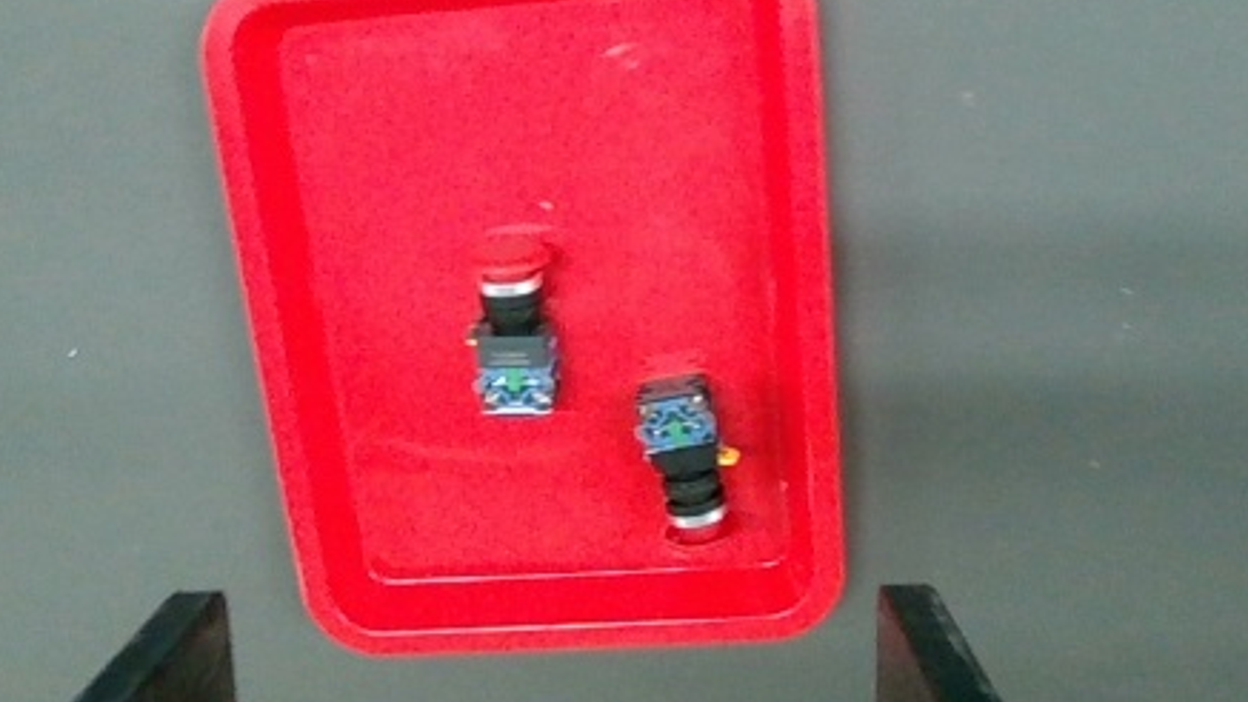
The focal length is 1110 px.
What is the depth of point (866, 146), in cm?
49.9
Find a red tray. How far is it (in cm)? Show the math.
Position in the image: (609, 101)
Edges: (250, 312), (829, 278)
Size in pixels = sqrt((829 - 250)**2 + (312 - 278)**2) = 580 px
Actual size ~ 26.8 cm
Distance from the camera = focal length * actual size / size in pixels = 1110 * 26.8 / 580 = 51.3 cm
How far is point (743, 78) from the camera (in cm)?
49.4
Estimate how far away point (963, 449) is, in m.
0.532
